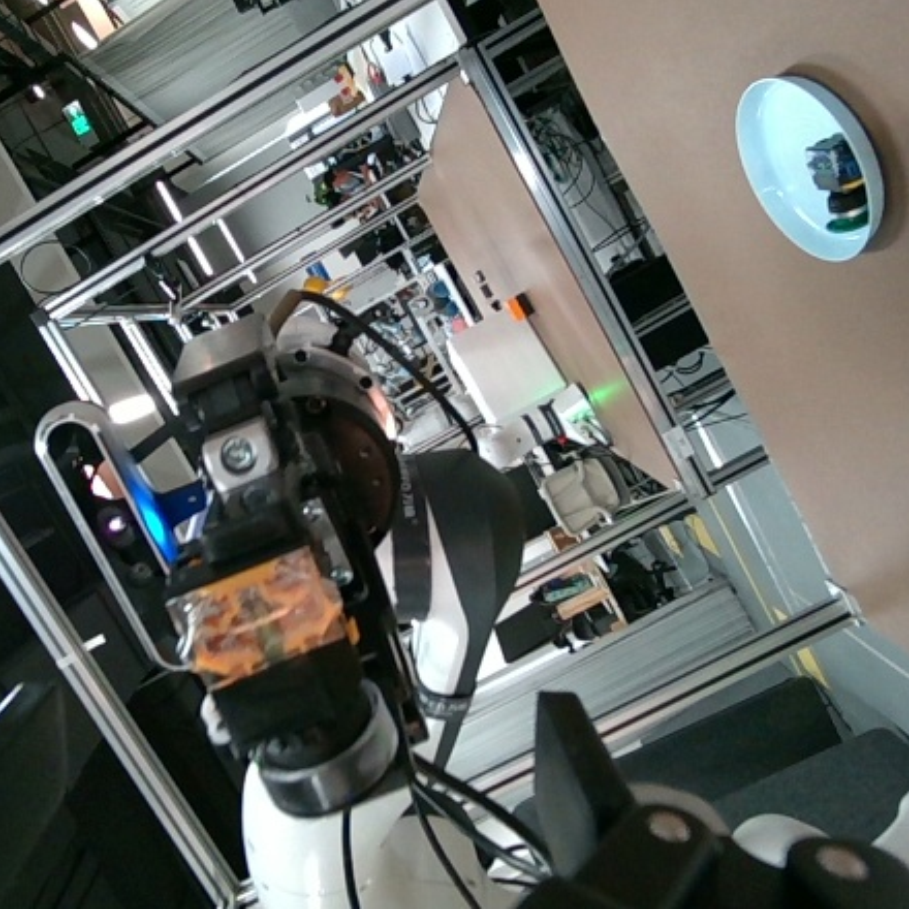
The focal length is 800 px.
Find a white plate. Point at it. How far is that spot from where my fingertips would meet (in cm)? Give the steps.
Where the fingertips would meet: at (305, 707), depth ≈ 16.4 cm
White plate: at (788, 114), depth ≈ 71.9 cm
Forward = object depth - fingertip depth = 71.9 - 16.4 = 55.5 cm
Right of the fingertips ≈ 40.0 cm
Down from the fingertips ≈ -33.4 cm
Straight-line distance = sqrt(forward^2 + right^2 + down^2) = sqrt(55.5^2 + 40.0^2 + (-33.4)^2) = 76.1 cm
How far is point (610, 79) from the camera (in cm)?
108.2
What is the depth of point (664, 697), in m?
1.297
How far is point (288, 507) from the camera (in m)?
0.182
